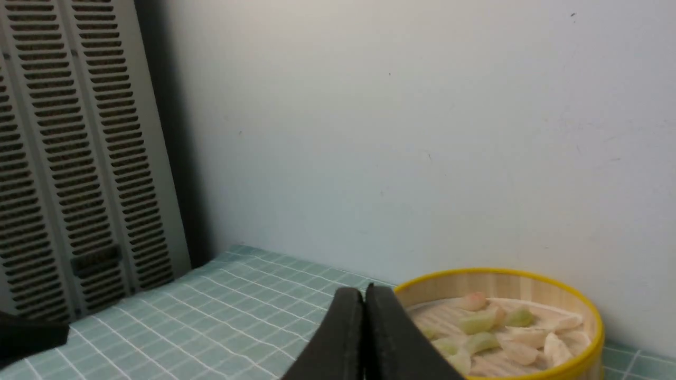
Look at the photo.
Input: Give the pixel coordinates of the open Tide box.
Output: open Tide box not visible
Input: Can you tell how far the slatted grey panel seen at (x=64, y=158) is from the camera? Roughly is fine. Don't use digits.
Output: eighty-two centimetres
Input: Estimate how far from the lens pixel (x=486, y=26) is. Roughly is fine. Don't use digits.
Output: fifty-seven centimetres
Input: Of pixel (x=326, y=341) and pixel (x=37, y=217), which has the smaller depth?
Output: pixel (x=326, y=341)
